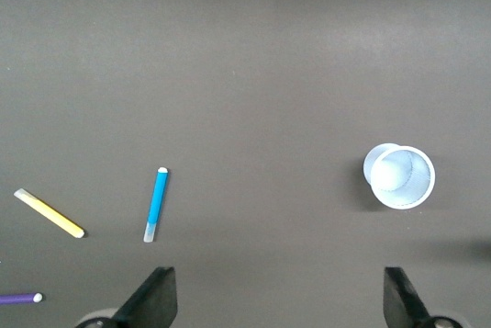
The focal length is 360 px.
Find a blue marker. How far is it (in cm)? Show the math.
Location: (161, 174)
Edges: (148, 241), (163, 167)
Apparent size = √((163 - 148)² + (241 - 167)²) = 76 px
Actual size ≈ 13.5 cm
Distance = focal length × actual size / apparent size = 360 × 13.5 / 76 = 63.9 cm
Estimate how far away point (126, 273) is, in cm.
63.0
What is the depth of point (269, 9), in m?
0.568
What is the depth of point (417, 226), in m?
0.605
